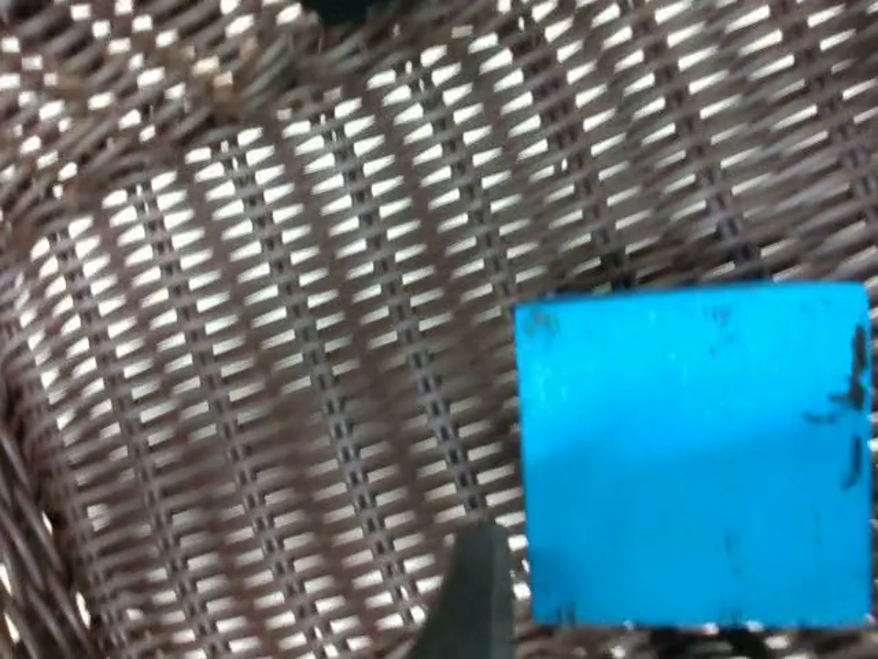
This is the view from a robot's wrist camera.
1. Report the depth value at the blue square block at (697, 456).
approximately 12.1 cm
